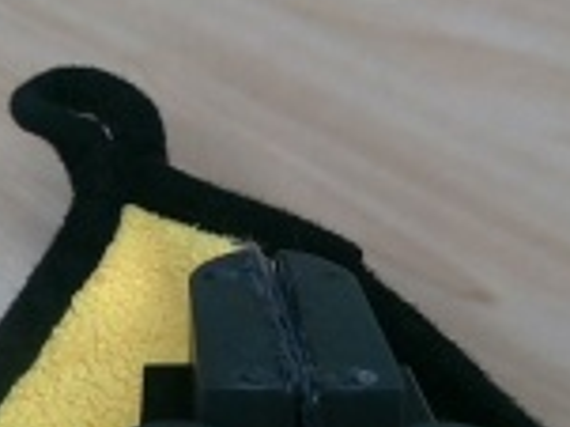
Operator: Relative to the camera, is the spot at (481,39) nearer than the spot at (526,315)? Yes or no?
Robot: No.
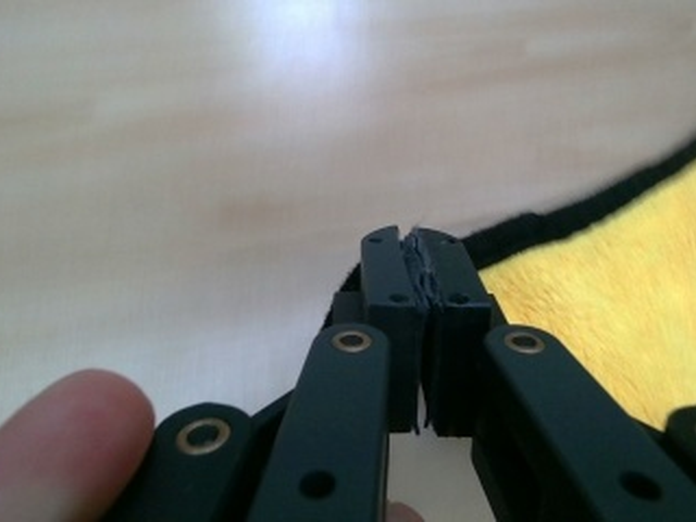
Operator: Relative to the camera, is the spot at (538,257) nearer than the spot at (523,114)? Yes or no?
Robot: Yes.
